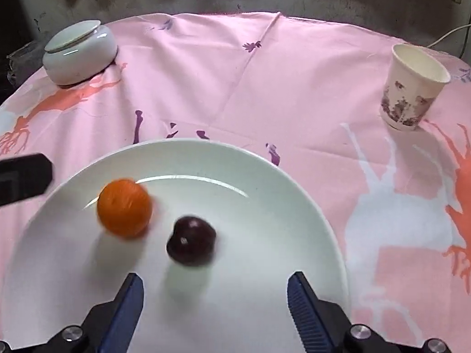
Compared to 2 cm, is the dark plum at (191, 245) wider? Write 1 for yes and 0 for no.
1

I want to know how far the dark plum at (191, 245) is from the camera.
0.185 m

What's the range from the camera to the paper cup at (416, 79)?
0.200 m

